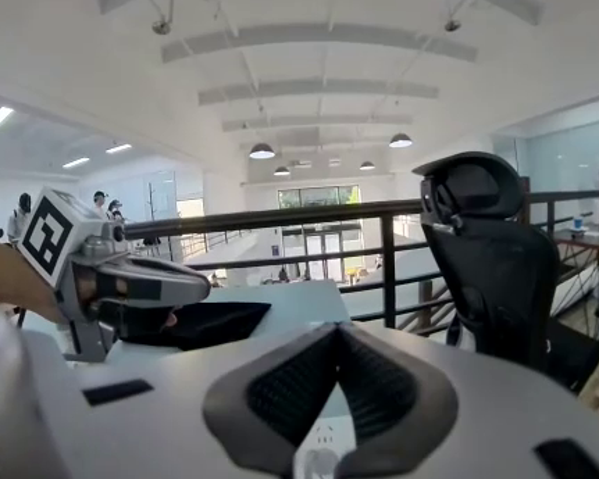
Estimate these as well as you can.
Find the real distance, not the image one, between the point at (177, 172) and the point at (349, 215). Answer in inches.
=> approximately 234.8 in
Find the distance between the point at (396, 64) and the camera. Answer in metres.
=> approximately 2.937 m
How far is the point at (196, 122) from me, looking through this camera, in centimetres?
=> approximately 435.4 cm
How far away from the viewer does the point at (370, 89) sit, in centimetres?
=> approximately 370.5 cm
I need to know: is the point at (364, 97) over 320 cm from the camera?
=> yes
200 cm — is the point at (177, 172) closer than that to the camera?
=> no
